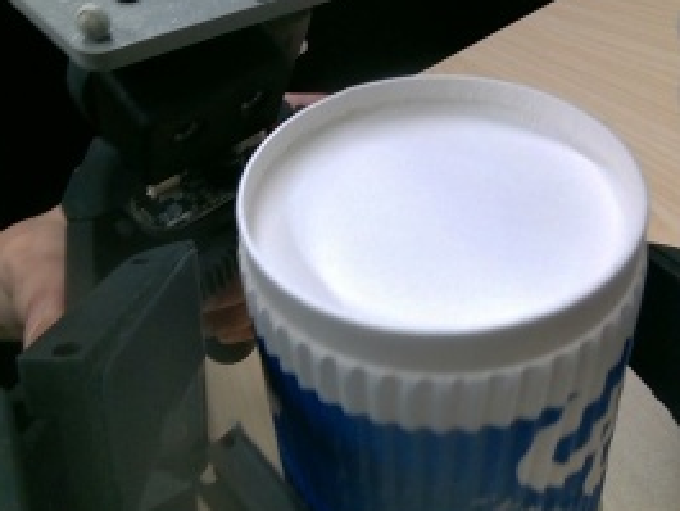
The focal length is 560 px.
Q1. What distance separates point [386, 296] from the camera (mm)? Digits only.
A1. 67

Q2. Nearer to camera: point [239, 165], or point [519, 355]?
A2. point [519, 355]

Q3. Pick the farther one: point [493, 491] or point [70, 355].
A3. point [493, 491]

Q4. Quick one: depth of point [137, 150] (mm)? Digits only.
A4. 141

Q5. What's the camera depth reading for point [491, 324] (mm)? Digits only.
A5. 75

Q6. Work out how far point [239, 165] is from point [491, 324]. In mm, please. Digits only.
A6. 106

Q7. How far does point [386, 296] sit from point [493, 491] (mm)? Digits only.
A7. 43

